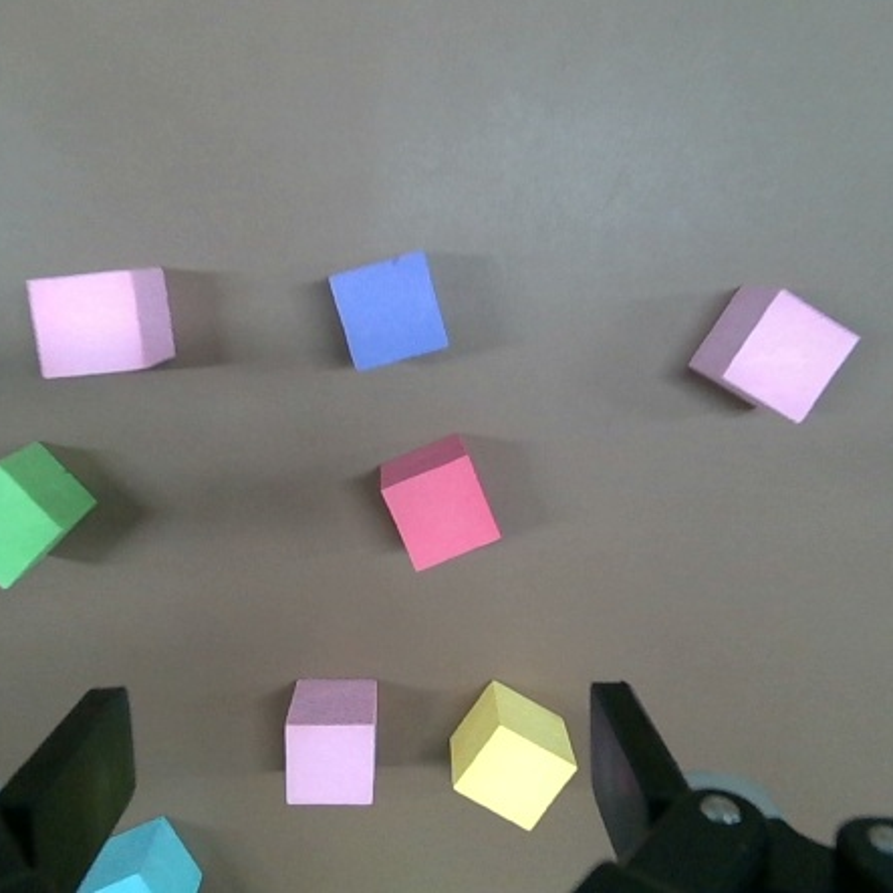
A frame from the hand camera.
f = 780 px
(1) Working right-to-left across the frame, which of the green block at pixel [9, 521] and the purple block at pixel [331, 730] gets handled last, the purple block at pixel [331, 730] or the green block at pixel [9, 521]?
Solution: the green block
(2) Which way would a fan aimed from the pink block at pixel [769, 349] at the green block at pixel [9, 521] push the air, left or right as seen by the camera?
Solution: left
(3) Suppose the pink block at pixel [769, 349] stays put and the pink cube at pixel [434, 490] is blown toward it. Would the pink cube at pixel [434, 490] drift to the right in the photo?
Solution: yes
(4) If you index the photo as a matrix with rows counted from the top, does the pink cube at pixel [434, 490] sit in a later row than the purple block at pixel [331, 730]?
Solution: no
